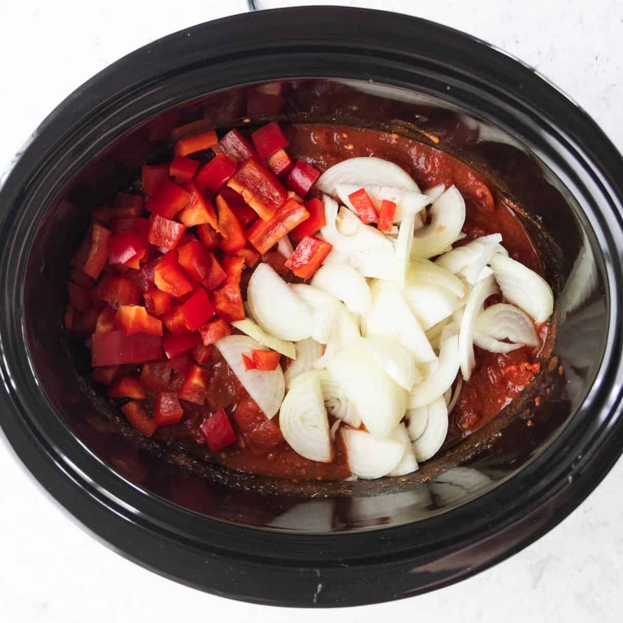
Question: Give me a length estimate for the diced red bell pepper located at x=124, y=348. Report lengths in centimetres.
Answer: Approximately 3.8 centimetres.

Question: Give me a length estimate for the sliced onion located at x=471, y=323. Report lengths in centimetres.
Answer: Approximately 5.7 centimetres.

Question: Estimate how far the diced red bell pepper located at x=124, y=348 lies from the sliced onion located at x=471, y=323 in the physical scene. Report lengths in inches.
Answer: About 7.4 inches apart.

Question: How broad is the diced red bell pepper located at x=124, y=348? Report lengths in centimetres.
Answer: The diced red bell pepper located at x=124, y=348: about 1.7 centimetres.

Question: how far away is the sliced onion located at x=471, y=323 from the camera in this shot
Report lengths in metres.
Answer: Roughly 0.511 metres from the viewpoint.

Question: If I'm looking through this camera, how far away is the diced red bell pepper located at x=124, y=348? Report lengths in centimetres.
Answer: Somewhere near 50.0 centimetres.

